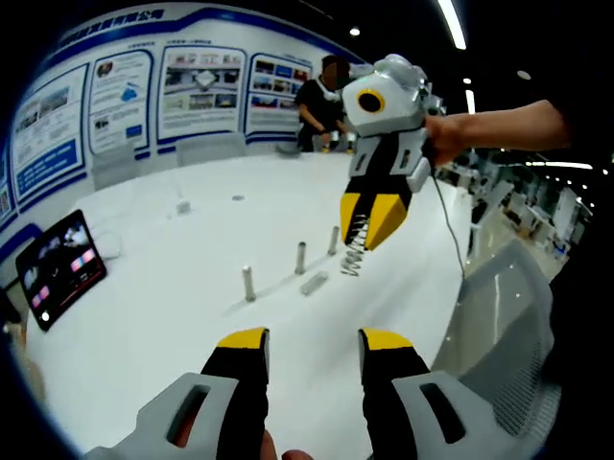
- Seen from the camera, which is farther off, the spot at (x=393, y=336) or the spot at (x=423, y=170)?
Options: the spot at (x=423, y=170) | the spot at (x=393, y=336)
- the spot at (x=423, y=170)
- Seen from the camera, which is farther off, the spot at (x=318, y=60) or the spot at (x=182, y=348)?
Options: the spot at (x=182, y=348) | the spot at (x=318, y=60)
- the spot at (x=318, y=60)
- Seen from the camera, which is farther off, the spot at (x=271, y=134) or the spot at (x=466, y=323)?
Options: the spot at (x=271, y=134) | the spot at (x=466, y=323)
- the spot at (x=271, y=134)
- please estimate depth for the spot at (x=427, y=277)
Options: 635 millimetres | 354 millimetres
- 354 millimetres
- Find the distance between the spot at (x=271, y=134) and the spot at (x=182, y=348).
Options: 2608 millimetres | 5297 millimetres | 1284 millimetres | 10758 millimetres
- 2608 millimetres
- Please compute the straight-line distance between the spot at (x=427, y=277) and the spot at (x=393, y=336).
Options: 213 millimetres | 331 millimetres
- 331 millimetres
